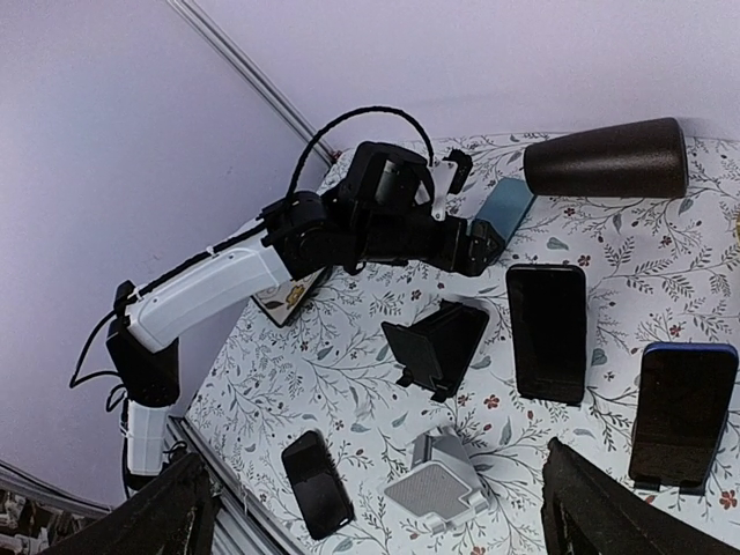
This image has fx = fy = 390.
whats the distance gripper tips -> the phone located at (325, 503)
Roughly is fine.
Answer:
43 cm
